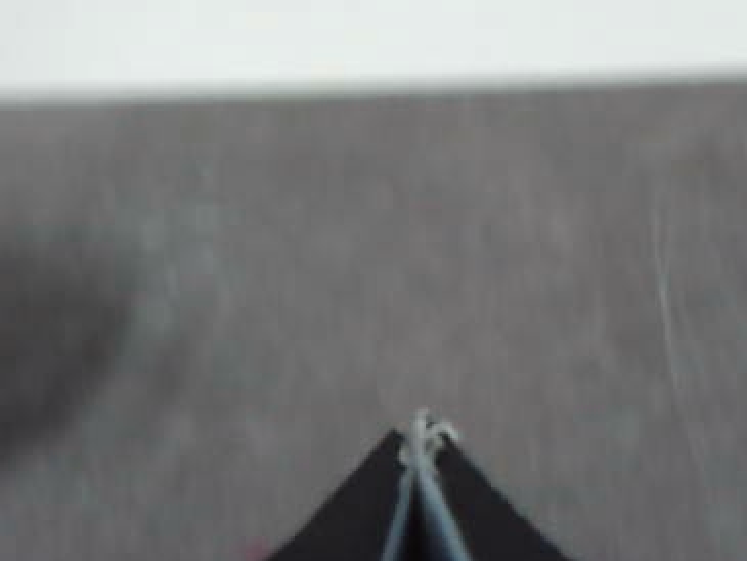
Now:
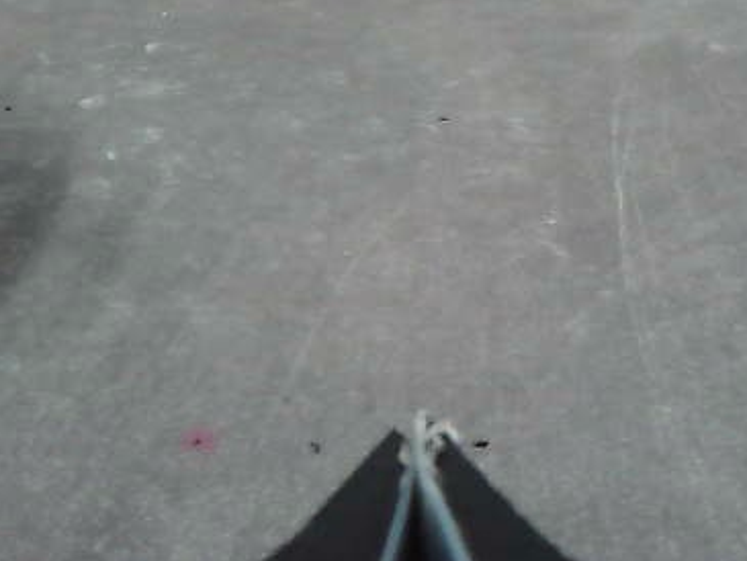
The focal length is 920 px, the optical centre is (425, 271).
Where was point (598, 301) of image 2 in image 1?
[646, 400]
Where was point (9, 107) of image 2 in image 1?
[77, 244]
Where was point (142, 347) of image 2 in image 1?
[202, 466]
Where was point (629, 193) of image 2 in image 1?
[672, 291]
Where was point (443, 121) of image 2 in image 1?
[486, 232]
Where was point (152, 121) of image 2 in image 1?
[210, 249]
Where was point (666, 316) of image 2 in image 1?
[715, 411]
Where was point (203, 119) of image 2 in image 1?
[257, 244]
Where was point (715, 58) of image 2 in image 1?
out of view
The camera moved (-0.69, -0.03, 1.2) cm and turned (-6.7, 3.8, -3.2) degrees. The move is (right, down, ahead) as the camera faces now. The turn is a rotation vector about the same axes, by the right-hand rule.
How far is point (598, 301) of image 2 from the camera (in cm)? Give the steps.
Match in image 1: (646, 400)
Lens distortion: small
With the camera's turn undone = (646, 400) rotated by (6.7, -3.8, 3.2) degrees = (576, 301)
Disparity in x = 576 − 598 = -22 px
Pixels from centre = 576 − 425 = 151 px
Depth = (focal length × move right − pixels from centre × move ahead) ÷ disparity = (920 × (-0.69) − 151 × 1.2) ÷ (-22) = (-634.8 − 181.2) ÷ (-22) = -816 ÷ (-22) = 37.1 cm
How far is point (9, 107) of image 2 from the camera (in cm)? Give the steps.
Match in image 1: (77, 244)
Lens distortion: small
With the camera's turn undone = (77, 244) rotated by (6.7, -3.8, 3.2) degrees = (6, 111)
Disparity in y = 111 − 107 = 4 px, too small to triangulate
Depth by eye ≈ 47.9 cm
